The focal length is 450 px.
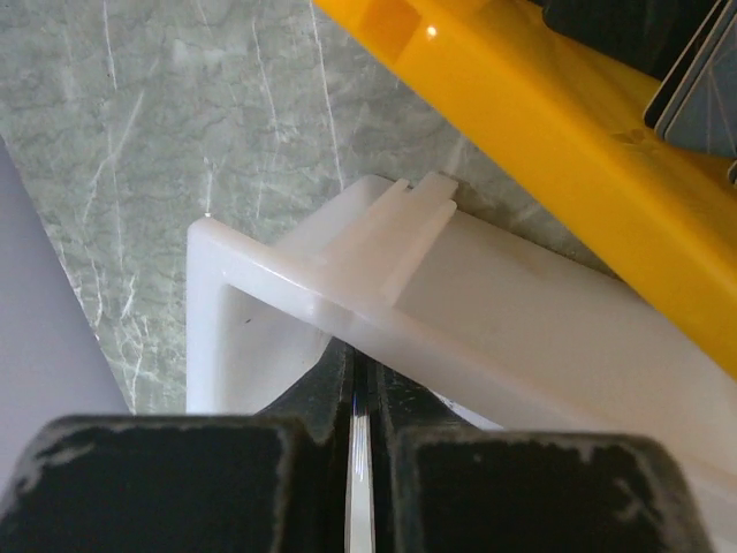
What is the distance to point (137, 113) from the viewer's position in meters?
0.183

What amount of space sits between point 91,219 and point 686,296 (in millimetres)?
254

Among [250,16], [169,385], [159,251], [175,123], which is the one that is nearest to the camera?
[250,16]

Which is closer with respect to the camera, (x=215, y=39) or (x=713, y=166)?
(x=713, y=166)

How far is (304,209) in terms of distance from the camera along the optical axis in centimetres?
17.4

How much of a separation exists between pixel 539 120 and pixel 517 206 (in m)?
0.090

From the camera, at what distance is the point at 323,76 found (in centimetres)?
14.5

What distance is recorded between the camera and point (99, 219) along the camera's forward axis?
0.228 m

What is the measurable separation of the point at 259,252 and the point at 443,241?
0.057 metres

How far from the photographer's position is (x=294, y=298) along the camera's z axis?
0.294 ft

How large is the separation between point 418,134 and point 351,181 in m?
0.030

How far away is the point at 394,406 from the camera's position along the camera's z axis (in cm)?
8.2

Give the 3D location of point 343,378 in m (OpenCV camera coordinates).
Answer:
(-0.005, 0.021, 0.096)

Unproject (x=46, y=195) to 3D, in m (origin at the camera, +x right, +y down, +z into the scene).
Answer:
(-0.169, -0.044, 0.235)

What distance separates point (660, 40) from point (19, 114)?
25.9cm

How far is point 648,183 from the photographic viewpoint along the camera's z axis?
5.5 cm

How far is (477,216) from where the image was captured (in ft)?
0.485

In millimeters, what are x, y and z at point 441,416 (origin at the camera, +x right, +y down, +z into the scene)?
(13, 23, 77)

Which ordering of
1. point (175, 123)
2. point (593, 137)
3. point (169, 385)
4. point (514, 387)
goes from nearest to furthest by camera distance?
point (593, 137) → point (514, 387) → point (175, 123) → point (169, 385)

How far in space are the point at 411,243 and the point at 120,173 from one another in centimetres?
16.1

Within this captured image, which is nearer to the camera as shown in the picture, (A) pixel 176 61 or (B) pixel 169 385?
(A) pixel 176 61

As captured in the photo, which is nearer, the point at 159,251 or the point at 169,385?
the point at 159,251

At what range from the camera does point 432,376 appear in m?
0.088
